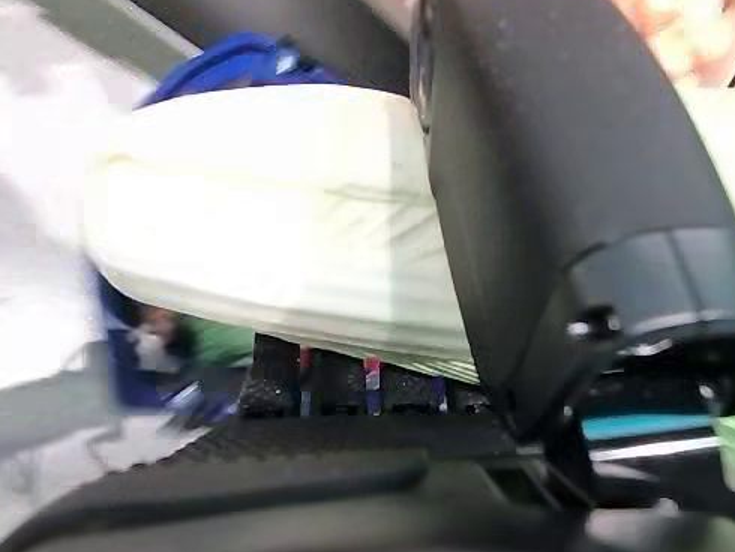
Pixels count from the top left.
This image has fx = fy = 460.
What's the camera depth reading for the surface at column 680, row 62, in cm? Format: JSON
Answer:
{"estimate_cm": 46.0}
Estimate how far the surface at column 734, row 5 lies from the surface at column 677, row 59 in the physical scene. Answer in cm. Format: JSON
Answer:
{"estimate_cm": 16.4}
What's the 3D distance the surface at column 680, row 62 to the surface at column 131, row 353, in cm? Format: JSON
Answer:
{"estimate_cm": 57.3}
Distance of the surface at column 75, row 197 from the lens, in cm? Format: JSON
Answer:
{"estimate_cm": 58.5}
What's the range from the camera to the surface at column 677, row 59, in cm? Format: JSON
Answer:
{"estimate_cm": 45.8}
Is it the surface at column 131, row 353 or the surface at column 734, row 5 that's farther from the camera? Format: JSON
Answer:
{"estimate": "surface at column 734, row 5"}
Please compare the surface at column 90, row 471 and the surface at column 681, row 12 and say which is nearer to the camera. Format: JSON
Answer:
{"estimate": "surface at column 681, row 12"}
